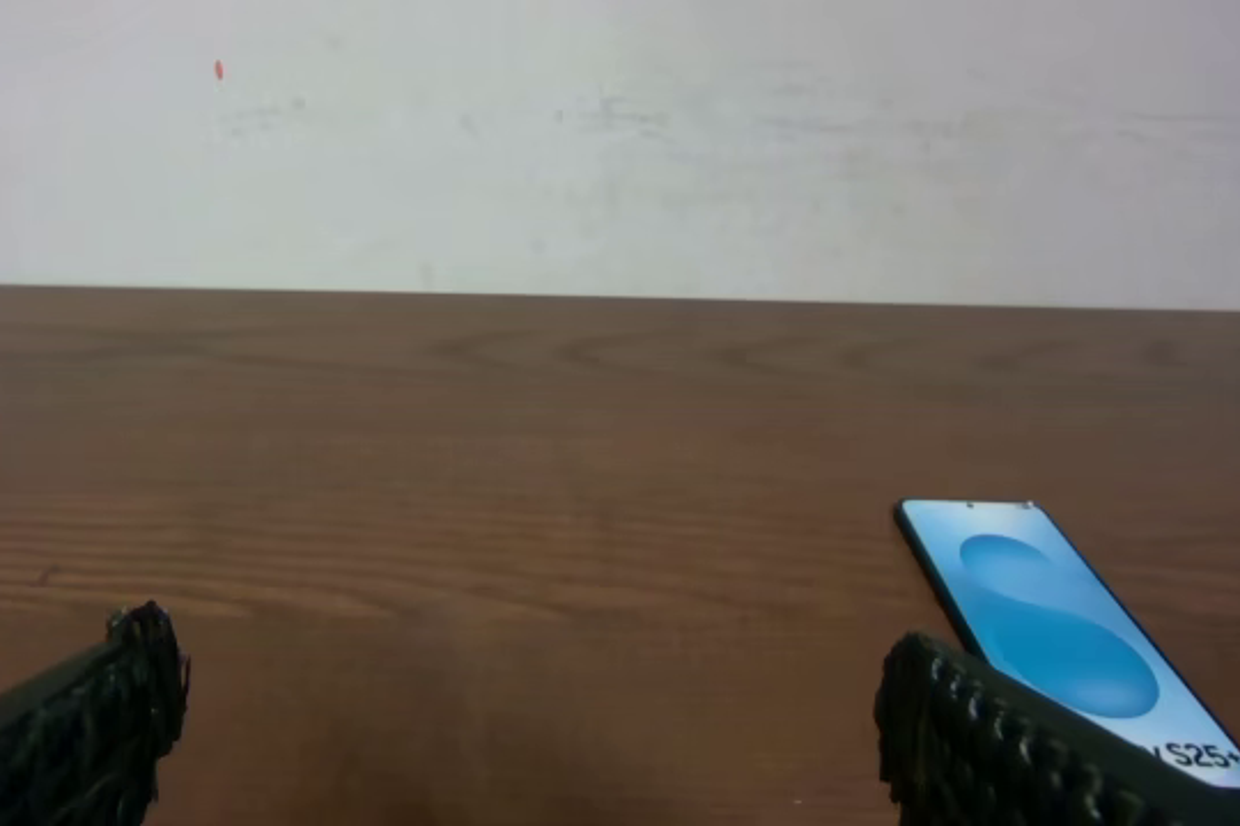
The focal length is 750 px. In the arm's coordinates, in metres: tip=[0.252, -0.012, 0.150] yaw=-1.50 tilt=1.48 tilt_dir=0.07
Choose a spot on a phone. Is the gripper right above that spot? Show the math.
Phone: at (1039, 618)
Spot straight below the gripper: below the picture
Gap right in the picture ~ 0.222 m
Gap up in the picture ~ 0.161 m
Picture right, in the arm's axes = (cos(yaw), sin(yaw)) = (cos(-1.50), sin(-1.50)) = (0.071, -0.997)
Picture up, in the arm's axes = (-sin(yaw), cos(yaw)) = (0.997, 0.071)
Move = gap right * picture right + gap up * picture up = 0.222 * (0.071, -0.997) + 0.161 * (0.997, 0.071) = (0.176, -0.210) m
Target = tip + move = (0.252, -0.012) + (0.176, -0.210) = (0.428, -0.222) m
Length of the move = sqrt(0.176**2 + (-0.210)**2) = 0.274 m
Lined up (within 0.02 m)? 0.274 >= 0.02, so no
